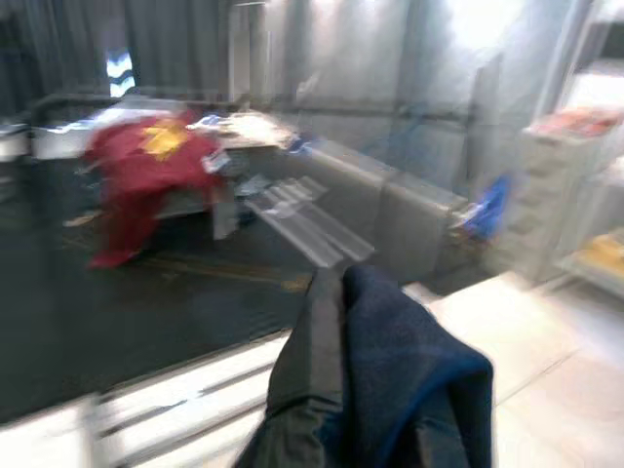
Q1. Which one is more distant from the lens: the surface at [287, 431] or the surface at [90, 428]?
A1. The surface at [90, 428]

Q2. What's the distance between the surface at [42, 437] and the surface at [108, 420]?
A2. Approximately 15.2 centimeters

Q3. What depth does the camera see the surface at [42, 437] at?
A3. Approximately 101.0 centimeters

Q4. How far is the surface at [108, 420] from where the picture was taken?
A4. Approximately 105.7 centimeters

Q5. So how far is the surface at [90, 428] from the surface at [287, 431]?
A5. Approximately 114.5 centimeters

